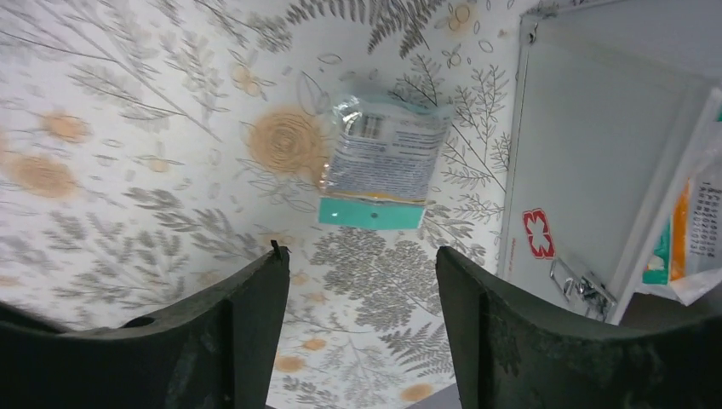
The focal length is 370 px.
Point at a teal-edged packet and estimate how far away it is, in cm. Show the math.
Pixel: (354, 213)
Edges: (319, 210), (421, 219)
Size in pixels = √((421 - 319)² + (219 - 210)²) = 102 px
Real size ≈ 7.5 cm
Distance from the camera = focal length · real size / size in pixels = 370 · 7.5 / 102 = 27.2 cm
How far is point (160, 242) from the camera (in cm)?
25.4
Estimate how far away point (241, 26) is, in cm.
18.5
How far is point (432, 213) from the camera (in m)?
0.282
